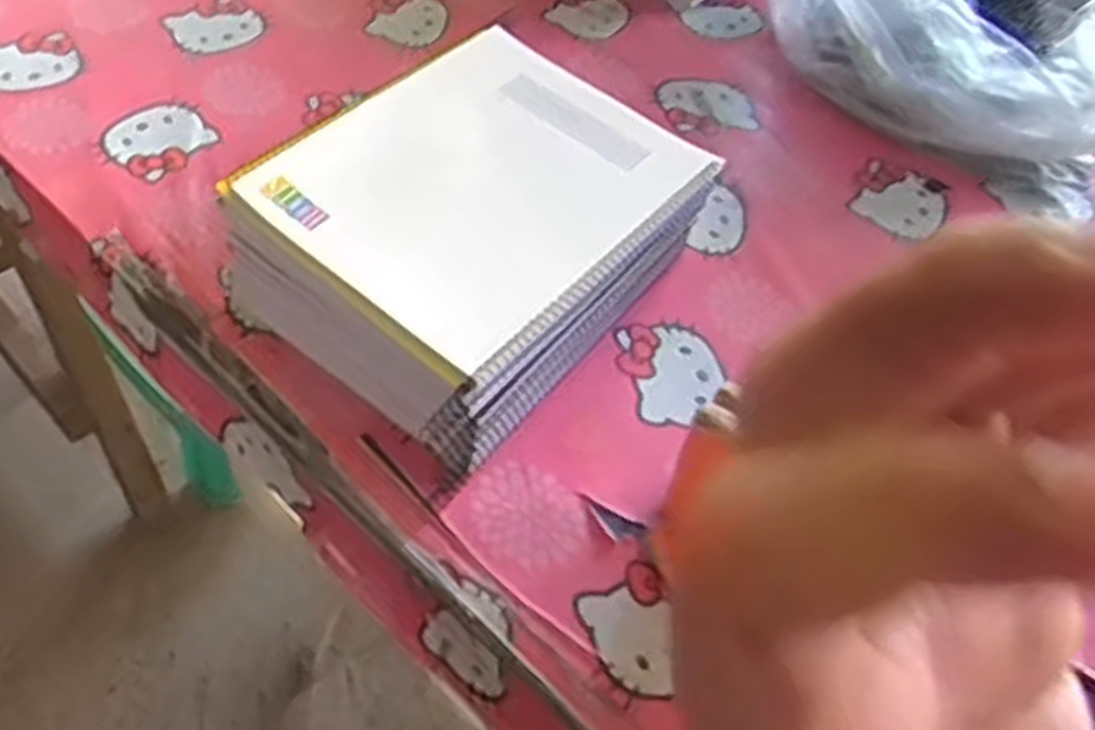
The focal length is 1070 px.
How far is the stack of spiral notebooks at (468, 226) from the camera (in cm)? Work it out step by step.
Edges: (565, 69), (331, 377)
Physical size ≈ 25.8 cm
Apparent size = √((565 - 331)² + (377 - 69)²) = 387 px
Depth = focal length × physical size / apparent size = 1070 × 25.8 / 387 = 71.3 cm
